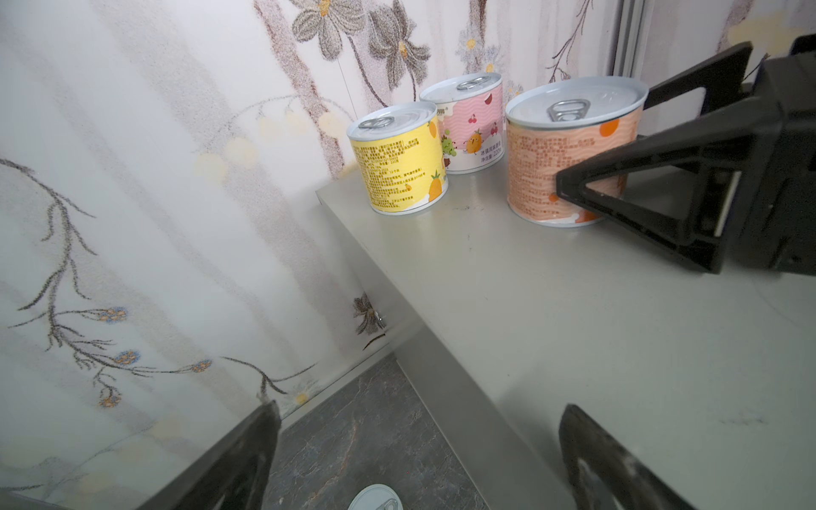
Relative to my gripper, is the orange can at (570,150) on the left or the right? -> right
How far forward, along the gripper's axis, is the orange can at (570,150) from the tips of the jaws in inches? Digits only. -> 3.9
